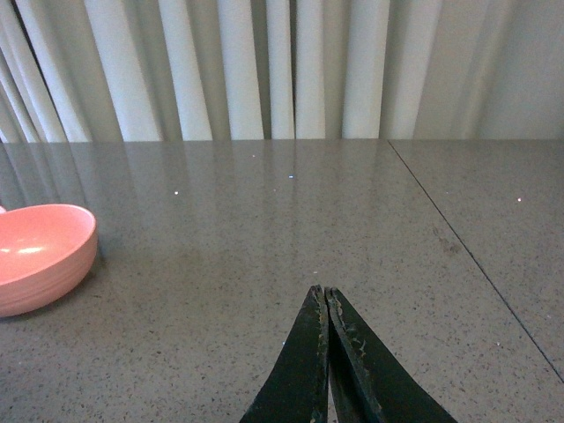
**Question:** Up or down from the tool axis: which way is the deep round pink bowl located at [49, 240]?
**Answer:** To aim directly at the deep round pink bowl located at [49, 240], the end effector must shift, in its own frame, down.

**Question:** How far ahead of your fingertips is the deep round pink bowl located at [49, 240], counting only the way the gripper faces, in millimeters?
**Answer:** The deep round pink bowl located at [49, 240]: 232 millimeters.

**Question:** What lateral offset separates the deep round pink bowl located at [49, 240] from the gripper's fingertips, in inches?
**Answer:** Best guess: 10.1 inches left.

